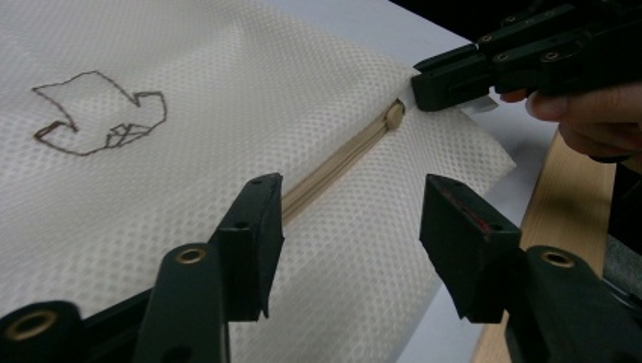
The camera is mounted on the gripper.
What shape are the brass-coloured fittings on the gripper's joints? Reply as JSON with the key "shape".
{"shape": "round"}

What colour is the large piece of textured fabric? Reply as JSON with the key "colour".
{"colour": "white"}

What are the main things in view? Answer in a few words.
Textured cloth with a zipper and stitching, two dark grippers, a hand, a wooden board

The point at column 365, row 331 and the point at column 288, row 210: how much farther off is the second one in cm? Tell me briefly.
Looks like 2 cm.

